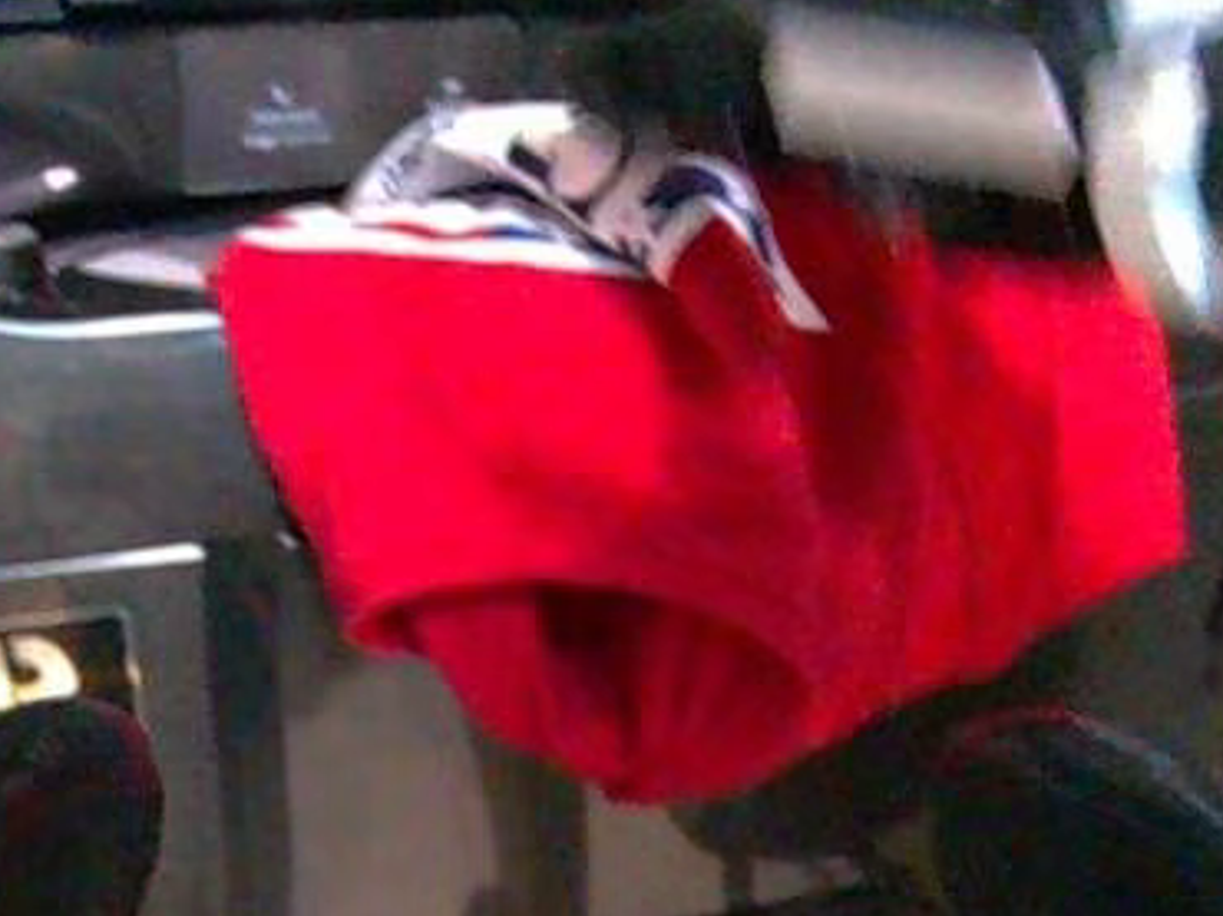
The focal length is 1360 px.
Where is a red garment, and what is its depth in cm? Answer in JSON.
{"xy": [695, 517], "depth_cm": 29.2}
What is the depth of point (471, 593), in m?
0.308
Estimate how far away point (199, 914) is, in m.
0.377
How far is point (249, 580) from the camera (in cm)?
33.0
